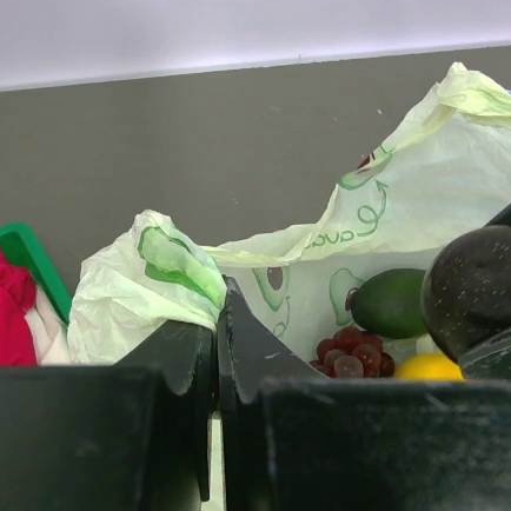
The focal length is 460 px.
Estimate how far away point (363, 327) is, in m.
0.388
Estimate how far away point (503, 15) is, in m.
0.683
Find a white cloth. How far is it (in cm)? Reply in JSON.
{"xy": [46, 327], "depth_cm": 39.0}
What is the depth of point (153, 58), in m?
0.660
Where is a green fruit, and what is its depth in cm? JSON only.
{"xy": [386, 310], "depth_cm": 37.2}
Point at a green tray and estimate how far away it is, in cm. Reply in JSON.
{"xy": [14, 239], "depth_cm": 41.8}
